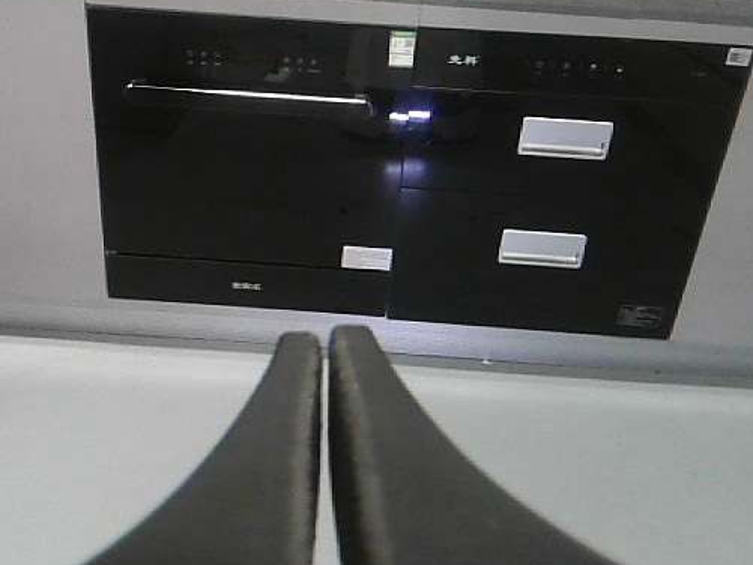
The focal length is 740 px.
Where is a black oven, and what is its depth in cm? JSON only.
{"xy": [445, 176], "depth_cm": 141.4}
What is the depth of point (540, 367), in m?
1.60
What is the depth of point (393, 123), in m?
1.37
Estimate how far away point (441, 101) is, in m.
1.35
